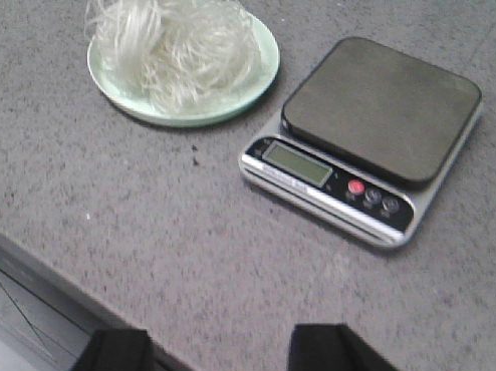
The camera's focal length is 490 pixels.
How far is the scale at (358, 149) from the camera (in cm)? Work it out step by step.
Actual size: about 13.9 cm
Opposite edges: (292, 95), (444, 176)
Size in the image = sqrt((444 - 292)^2 + (176 - 95)^2) = 172 px
Depth = focal length * actual size / size in the image = 490 * 13.9 / 172 = 39.6 cm
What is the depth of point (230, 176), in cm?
42.1
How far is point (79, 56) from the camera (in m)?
0.504
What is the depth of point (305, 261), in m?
0.376
